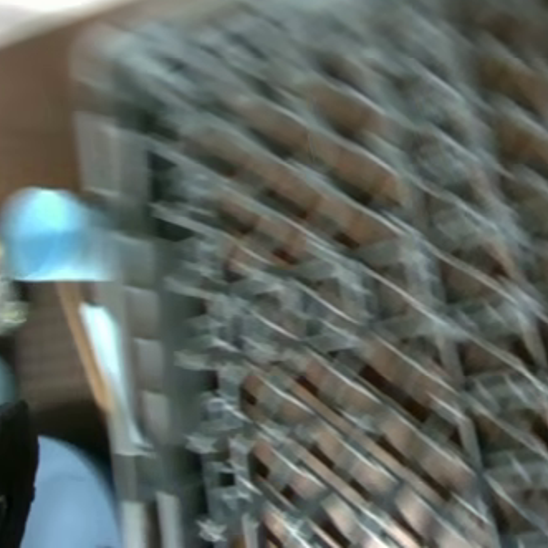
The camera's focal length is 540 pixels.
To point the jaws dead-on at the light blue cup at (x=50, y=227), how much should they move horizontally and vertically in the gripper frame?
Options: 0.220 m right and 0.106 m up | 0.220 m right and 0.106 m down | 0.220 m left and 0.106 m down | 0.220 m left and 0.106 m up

0.220 m left and 0.106 m down

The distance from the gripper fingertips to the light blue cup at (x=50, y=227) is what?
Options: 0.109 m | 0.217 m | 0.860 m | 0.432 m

0.432 m

